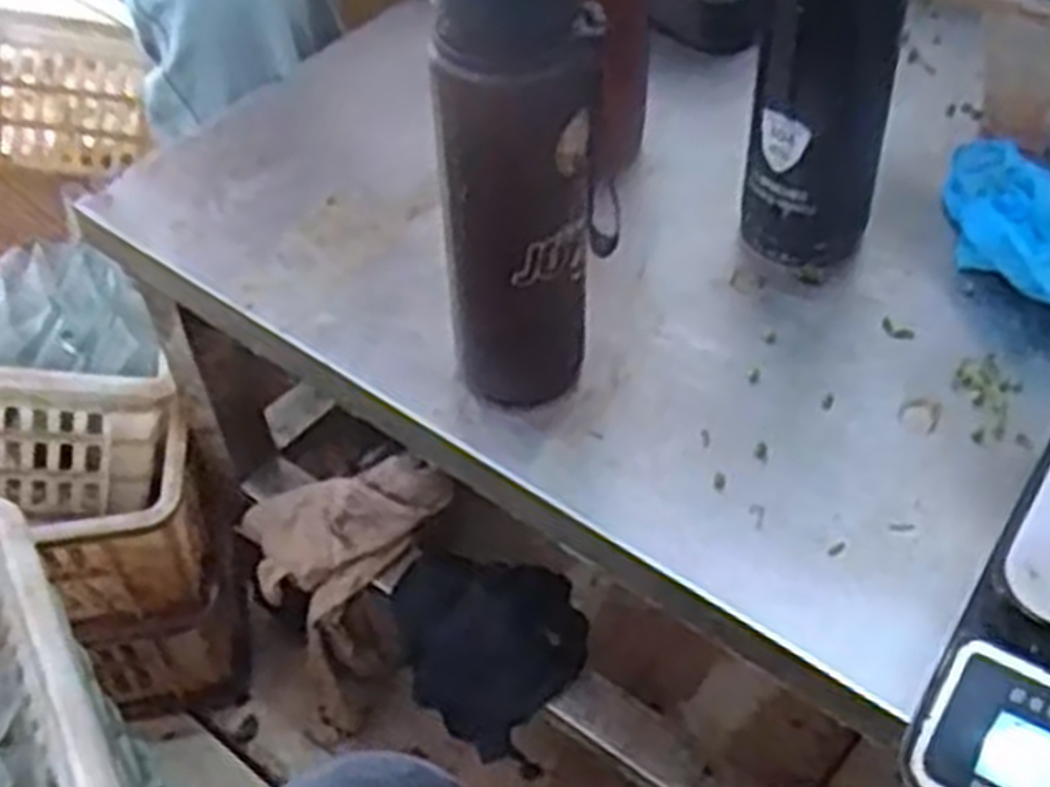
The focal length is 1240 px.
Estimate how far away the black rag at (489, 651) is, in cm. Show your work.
Edges: (526, 565), (527, 777)
Real size ≈ 13.8 cm
Size in pixels = √((527 − 526)² + (777 − 565)²) = 212 px
Depth = focal length × real size / size in pixels = 1240 × 13.8 / 212 = 80.7 cm
